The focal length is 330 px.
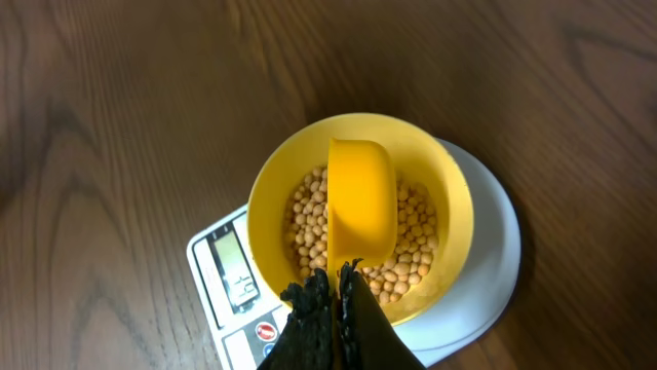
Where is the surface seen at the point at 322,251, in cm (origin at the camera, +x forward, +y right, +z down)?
(19.9, -0.2, 4.1)

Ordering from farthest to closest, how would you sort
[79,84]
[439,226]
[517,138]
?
1. [79,84]
2. [517,138]
3. [439,226]

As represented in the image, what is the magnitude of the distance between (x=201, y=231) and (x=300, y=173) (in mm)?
119

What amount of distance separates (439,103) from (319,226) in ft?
0.539

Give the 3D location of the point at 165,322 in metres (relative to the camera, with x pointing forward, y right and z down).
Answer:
(0.252, -0.122, 0.106)

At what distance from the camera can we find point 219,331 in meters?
0.228

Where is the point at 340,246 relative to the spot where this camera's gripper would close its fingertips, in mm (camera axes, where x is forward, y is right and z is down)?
(40, 6, -9)

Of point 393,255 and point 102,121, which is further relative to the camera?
point 102,121

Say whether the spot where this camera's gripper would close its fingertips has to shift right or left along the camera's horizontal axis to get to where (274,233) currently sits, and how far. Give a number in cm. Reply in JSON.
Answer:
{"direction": "left", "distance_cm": 3.0}

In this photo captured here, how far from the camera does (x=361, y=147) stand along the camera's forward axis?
15.1 cm

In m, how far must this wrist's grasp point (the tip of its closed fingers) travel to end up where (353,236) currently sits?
0.044

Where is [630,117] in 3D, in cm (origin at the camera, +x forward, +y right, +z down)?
(25.7, 23.8, -5.1)

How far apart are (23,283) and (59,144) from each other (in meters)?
0.138

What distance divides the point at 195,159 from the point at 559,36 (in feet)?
1.140

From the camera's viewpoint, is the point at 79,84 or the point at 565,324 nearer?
the point at 565,324

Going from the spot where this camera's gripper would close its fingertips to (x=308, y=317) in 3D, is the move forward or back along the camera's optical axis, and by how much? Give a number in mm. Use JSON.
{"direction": "back", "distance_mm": 21}

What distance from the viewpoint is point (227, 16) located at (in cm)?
37.2

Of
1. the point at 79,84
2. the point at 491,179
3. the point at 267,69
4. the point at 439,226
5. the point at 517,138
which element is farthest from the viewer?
the point at 79,84

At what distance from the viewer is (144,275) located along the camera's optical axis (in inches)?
10.62

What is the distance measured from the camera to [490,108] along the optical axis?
0.915 feet

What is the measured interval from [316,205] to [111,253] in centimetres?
19.8

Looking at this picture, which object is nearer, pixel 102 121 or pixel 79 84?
pixel 102 121

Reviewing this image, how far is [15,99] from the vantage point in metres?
0.375

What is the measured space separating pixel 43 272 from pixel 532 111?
17.19 inches

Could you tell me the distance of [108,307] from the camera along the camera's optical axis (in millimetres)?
264

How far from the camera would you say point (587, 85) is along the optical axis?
0.895 feet

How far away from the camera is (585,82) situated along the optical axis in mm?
274
